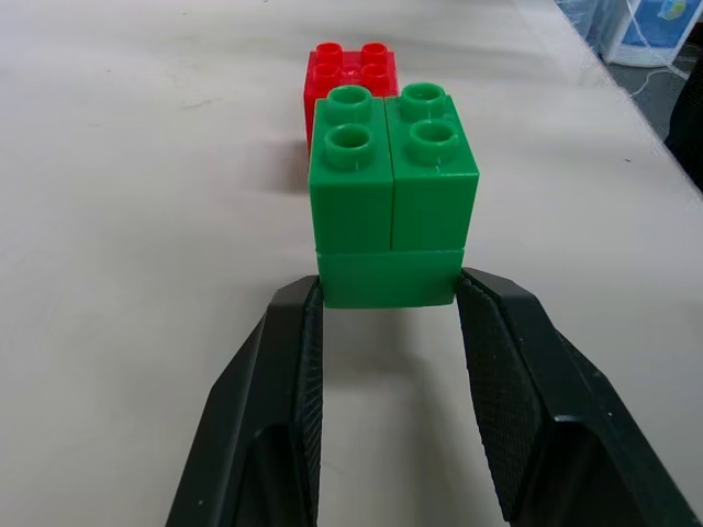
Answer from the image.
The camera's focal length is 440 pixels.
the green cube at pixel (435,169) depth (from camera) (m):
0.09
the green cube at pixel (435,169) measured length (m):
0.04
